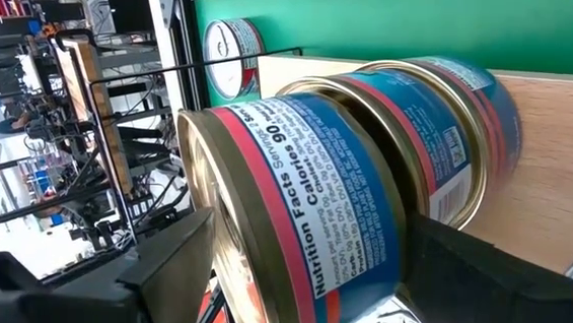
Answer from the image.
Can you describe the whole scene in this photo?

Dark gripper fingers are around a blue-labelled tin, with more tins lined up behind it next to a light wooden surface. Another tin sits apart against a green surface. In the background is a cluttered room with racks, cables and other equipment.

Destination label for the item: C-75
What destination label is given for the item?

The destination label is C-75.

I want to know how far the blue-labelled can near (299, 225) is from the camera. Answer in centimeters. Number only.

8.2

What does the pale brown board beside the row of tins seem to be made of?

Wood, or a wood-look board

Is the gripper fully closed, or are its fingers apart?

Its fingers are apart, with a tin between them.

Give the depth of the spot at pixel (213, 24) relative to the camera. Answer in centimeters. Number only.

36.7

